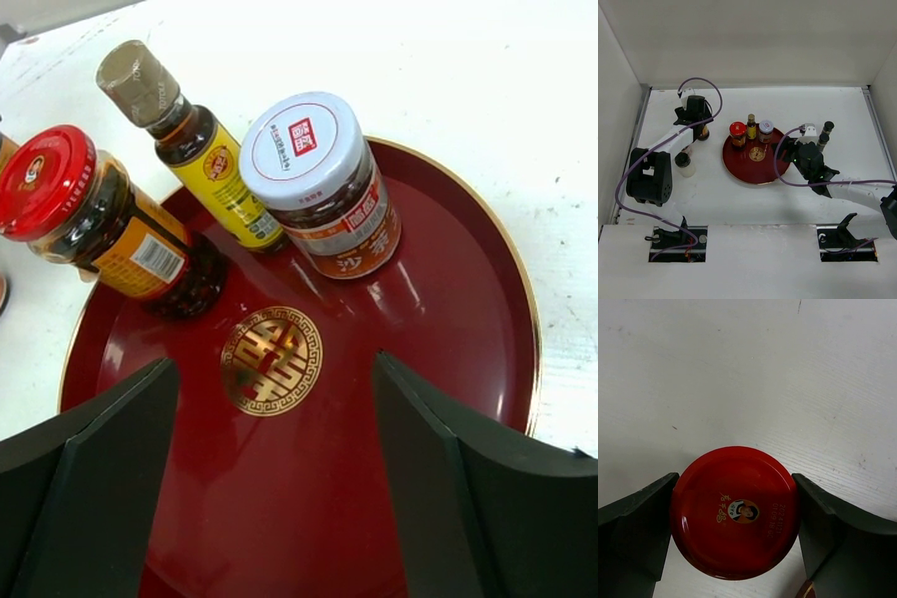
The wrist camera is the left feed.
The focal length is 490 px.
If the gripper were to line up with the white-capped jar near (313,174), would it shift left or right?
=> Hmm, right.
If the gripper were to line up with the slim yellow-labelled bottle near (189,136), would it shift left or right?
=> Hmm, left.
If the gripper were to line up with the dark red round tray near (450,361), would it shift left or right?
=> Hmm, right.
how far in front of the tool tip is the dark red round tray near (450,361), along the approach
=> 61 mm or so.
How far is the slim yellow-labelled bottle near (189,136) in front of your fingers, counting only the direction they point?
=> 140 mm or so.
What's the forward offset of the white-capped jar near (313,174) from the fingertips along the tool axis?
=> 104 mm in the pointing direction.
